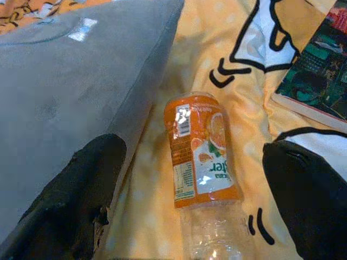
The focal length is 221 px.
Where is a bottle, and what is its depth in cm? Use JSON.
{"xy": [204, 163], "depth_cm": 18.1}
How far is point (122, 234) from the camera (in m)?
0.200
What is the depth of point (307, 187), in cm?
7.1
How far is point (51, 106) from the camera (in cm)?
14.1
